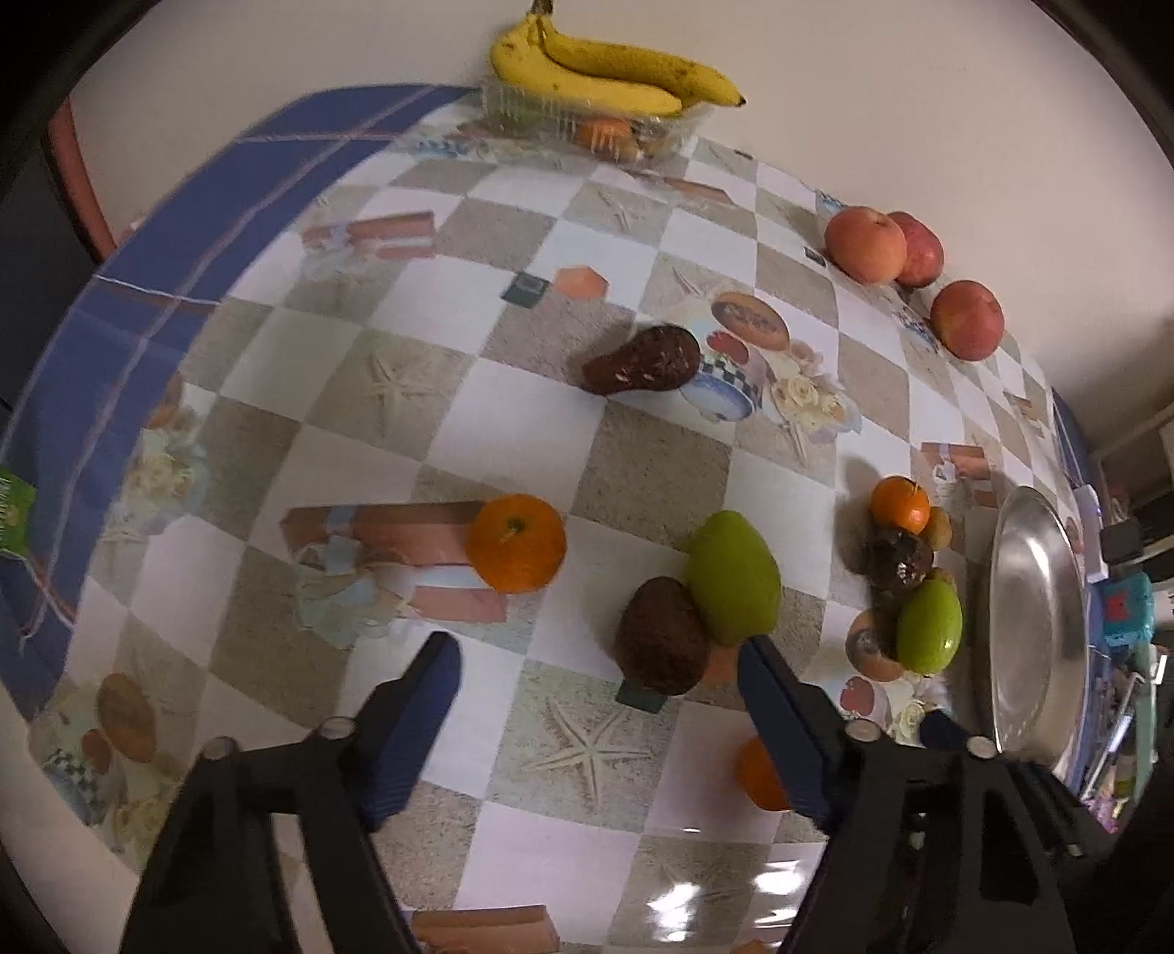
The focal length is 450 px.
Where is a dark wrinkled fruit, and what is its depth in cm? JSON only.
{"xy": [662, 359], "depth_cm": 18.8}
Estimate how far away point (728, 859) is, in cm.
15.1
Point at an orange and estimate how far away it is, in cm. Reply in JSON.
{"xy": [515, 544], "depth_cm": 15.0}
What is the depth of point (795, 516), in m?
0.209
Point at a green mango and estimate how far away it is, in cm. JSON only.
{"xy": [731, 571], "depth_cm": 15.7}
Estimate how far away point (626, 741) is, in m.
0.162
